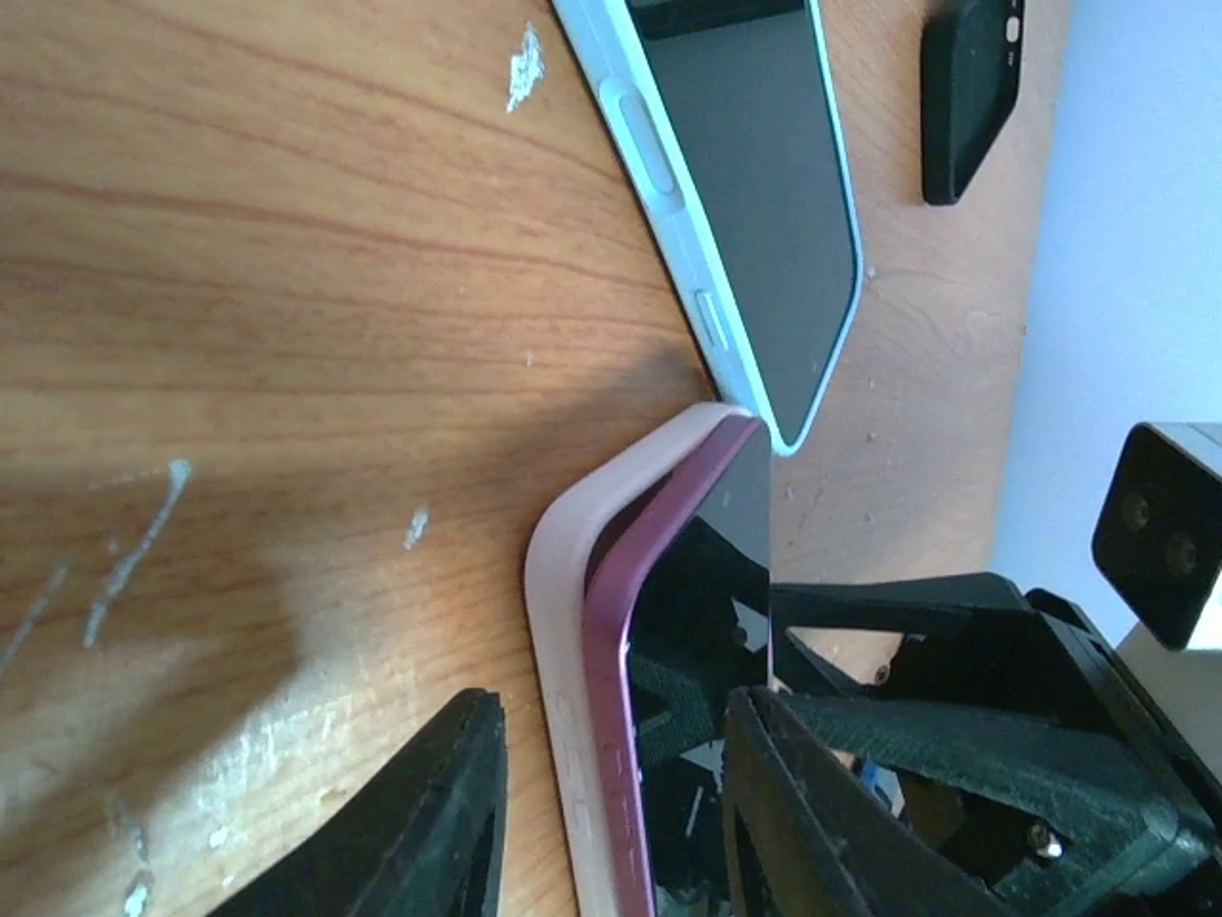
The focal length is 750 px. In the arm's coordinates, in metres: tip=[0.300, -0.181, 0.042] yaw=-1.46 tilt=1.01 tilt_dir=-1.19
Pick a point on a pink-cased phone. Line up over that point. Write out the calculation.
Pink-cased phone: pixel (566, 543)
Spot straight below the gripper: (426, 665)
Offset right in the picture ≈ 0.019 m
Offset up in the picture ≈ 0.017 m
Picture right, in the arm's axes = (cos(yaw), sin(yaw)) = (cos(-1.46), sin(-1.46)) = (0.111, -0.994)
Picture up, in the arm's axes = (-sin(yaw), cos(yaw)) = (0.994, 0.111)
Move = offset right * picture right + offset up * picture up = 0.019 * (0.111, -0.994) + 0.017 * (0.994, 0.111) = (0.019, -0.017) m
Target = tip + move = (0.300, -0.181) + (0.019, -0.017) = (0.319, -0.198) m
Distance to move = sqrt(0.019^2 + (-0.017)^2) = 0.025 m
Lined up before the move (within 0.02 m)? 0.025 >= 0.02, so no
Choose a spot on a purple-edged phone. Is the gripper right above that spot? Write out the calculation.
Purple-edged phone: pixel (676, 593)
Spot straight below the gripper: (426, 665)
Offset right in the picture ≈ 0.034 m
Offset up in the picture ≈ 0.006 m
Picture right, in the arm's axes = (cos(yaw), sin(yaw)) = (cos(-1.46), sin(-1.46)) = (0.111, -0.994)
Picture up, in the arm's axes = (-sin(yaw), cos(yaw)) = (0.994, 0.111)
Move = offset right * picture right + offset up * picture up = 0.034 * (0.111, -0.994) + 0.006 * (0.994, 0.111) = (0.010, -0.033) m
Target = tip + move = (0.300, -0.181) + (0.010, -0.033) = (0.310, -0.214) m
Distance to move = sqrt(0.010^2 + (-0.033)^2) = 0.034 m
Lined up (within 0.02 m)? 0.034 >= 0.02, so no
